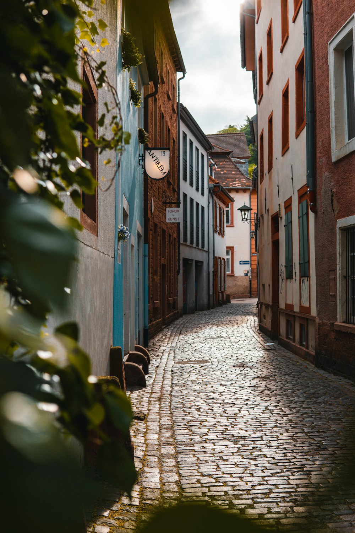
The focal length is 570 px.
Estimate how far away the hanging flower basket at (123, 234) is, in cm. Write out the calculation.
Opposite edges: (121, 223), (121, 242)
True size: about 25.8 cm
Apparent size = 242 - 223 = 19 px
Distance = focal length * true size / apparent size = 570 * 25.8 / 19 = 774.0 cm
